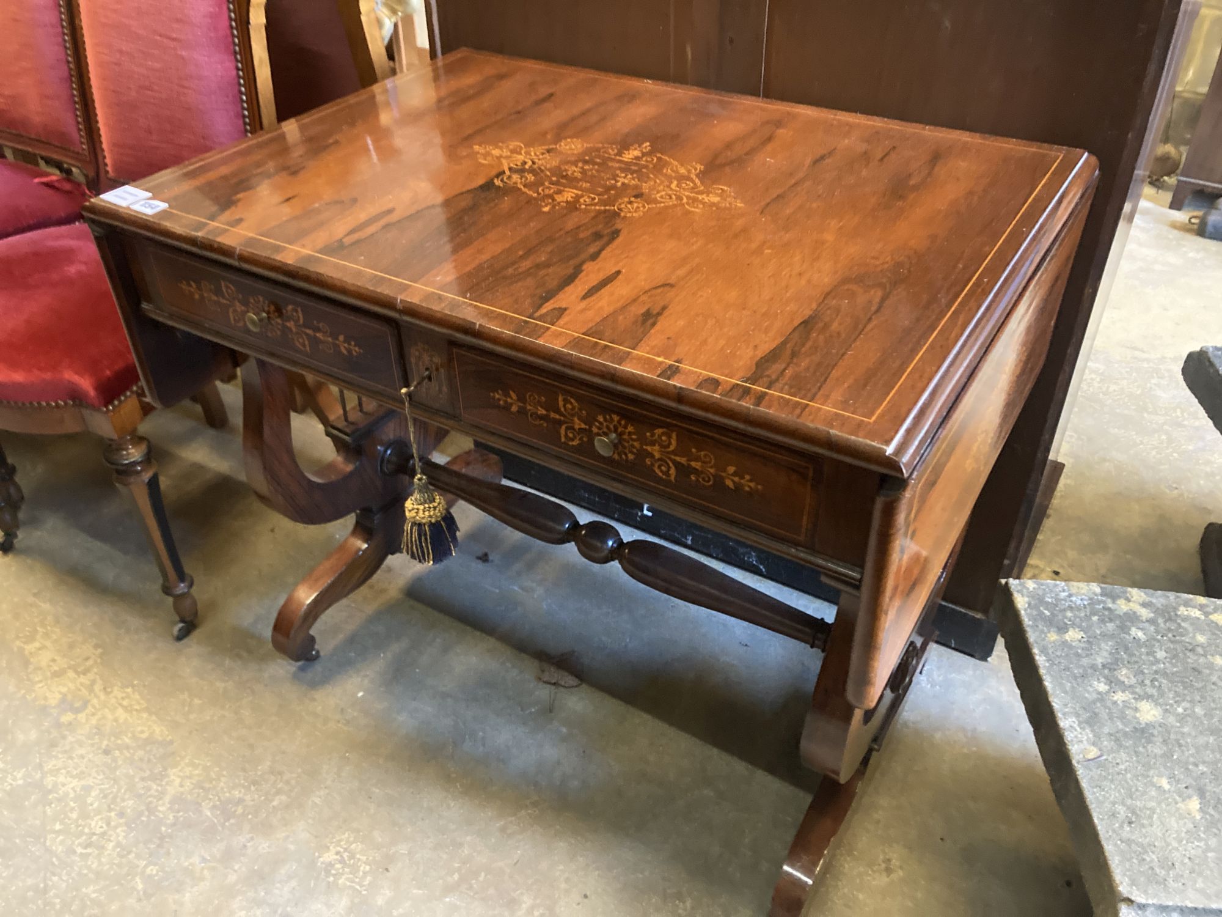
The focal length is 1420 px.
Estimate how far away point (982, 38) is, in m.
1.39
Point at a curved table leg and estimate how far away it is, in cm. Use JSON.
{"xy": [357, 561], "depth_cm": 180.8}
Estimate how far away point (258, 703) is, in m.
1.75
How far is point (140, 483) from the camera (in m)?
1.73
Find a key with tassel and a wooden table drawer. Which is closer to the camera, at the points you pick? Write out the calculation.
Key with tassel: at (424, 506), depth ≈ 142.3 cm
Wooden table drawer: at (640, 446), depth ≈ 119.1 cm
Comparison: 119.1 < 142.3
Answer: wooden table drawer
